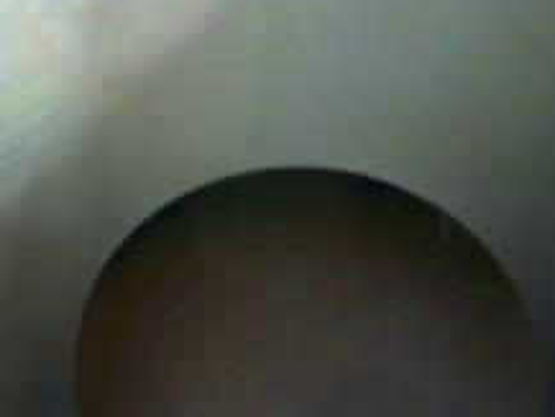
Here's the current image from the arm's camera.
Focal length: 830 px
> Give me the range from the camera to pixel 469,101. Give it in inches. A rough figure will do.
3 in
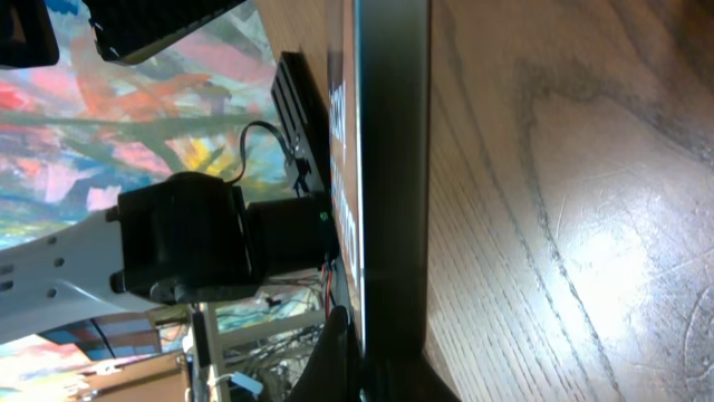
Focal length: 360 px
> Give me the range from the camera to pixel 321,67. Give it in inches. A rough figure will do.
14 in
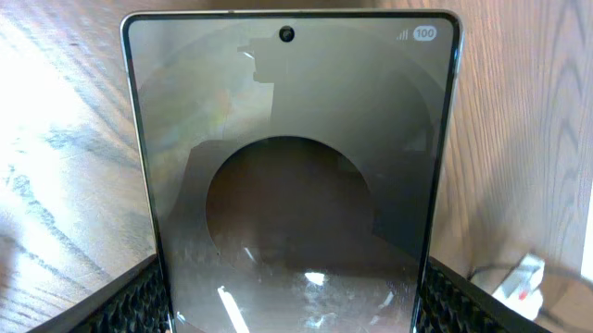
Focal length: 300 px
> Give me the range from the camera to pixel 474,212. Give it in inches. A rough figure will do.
16 in
